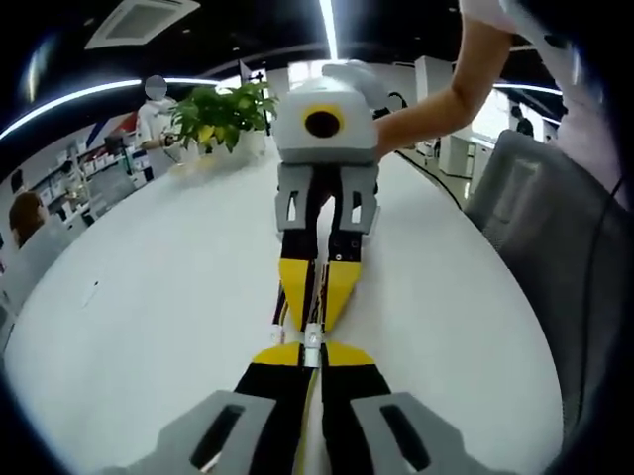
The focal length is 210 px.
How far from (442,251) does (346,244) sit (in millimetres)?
136

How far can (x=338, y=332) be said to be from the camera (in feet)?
0.478

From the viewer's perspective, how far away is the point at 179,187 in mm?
561

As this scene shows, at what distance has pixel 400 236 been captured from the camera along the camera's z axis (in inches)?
9.50

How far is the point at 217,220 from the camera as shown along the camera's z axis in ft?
1.049

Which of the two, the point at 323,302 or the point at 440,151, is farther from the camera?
the point at 440,151

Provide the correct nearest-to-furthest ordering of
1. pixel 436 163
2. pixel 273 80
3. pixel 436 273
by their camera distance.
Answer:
pixel 436 273 < pixel 436 163 < pixel 273 80

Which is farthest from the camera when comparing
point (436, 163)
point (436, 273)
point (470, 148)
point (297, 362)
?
point (436, 163)

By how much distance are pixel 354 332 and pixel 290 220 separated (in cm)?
9.9

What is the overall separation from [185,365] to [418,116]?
1.300ft

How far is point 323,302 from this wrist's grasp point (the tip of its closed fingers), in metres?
0.024

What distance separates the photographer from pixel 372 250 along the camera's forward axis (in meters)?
0.222

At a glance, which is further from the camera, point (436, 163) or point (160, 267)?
point (436, 163)

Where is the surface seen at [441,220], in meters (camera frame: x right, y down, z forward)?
(0.185, -0.035, 0.266)

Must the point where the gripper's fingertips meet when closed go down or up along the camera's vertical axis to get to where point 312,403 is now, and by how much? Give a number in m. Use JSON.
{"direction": "down", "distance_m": 0.048}

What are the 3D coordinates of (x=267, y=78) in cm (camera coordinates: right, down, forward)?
(-120.6, -419.7, 396.7)

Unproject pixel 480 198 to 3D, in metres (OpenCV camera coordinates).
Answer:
(0.272, -0.075, 0.257)

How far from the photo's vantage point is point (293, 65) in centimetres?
378.7

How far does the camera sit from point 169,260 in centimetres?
23.5

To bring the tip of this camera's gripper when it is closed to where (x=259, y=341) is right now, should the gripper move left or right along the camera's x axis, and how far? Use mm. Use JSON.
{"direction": "left", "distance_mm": 40}

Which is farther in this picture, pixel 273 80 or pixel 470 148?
pixel 273 80

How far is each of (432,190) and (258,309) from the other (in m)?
0.380

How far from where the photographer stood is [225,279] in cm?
20.1

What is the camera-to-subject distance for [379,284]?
181 millimetres

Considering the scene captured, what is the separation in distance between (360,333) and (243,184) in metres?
0.434

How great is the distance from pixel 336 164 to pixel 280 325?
5.23 inches

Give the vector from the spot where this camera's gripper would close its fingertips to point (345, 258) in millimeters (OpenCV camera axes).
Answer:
(24, -40, 25)
